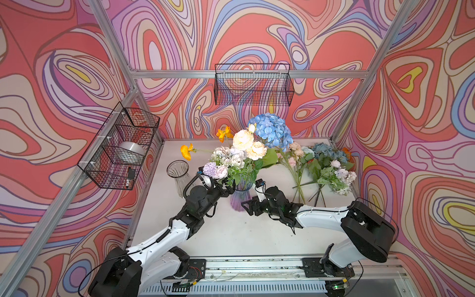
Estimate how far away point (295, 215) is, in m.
0.626
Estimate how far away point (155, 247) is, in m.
0.475
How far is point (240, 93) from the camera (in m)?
1.041
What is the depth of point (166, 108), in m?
1.093
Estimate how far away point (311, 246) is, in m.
0.830
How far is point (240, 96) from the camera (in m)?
1.056
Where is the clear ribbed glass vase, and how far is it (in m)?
(178, 169), 0.852 m
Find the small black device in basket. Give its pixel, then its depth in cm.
(132, 171), 74.6 cm
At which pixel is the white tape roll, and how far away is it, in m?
(131, 146), 0.755 m
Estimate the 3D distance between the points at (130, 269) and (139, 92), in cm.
87.9
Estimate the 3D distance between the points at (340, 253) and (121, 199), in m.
0.929
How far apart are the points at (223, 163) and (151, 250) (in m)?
0.347
